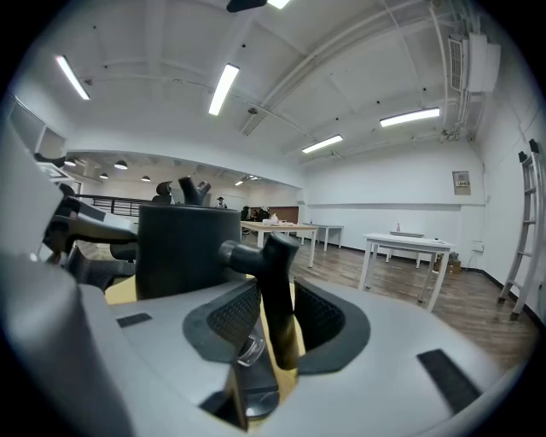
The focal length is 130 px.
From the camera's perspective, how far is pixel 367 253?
4.038 feet

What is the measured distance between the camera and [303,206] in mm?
5481

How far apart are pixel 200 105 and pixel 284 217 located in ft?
17.905

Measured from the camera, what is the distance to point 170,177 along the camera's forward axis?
5.328m

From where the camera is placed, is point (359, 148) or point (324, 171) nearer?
point (359, 148)

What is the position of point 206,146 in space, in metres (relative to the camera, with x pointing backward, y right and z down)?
(-3.377, -2.086, -2.115)

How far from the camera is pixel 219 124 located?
3470mm

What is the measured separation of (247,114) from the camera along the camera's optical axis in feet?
10.391

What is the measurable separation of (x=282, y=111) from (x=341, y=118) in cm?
160.3

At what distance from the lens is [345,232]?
4055mm

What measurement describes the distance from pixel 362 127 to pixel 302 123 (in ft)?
5.622

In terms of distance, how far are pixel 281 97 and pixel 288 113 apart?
25.55 inches

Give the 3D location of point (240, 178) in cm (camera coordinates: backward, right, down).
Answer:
(-612.1, -170.2, -183.2)

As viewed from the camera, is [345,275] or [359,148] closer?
[345,275]

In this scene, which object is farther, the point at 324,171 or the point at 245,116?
the point at 324,171

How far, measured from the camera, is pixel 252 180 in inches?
253.15

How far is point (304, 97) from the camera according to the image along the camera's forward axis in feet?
7.809

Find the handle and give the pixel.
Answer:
(275, 290)
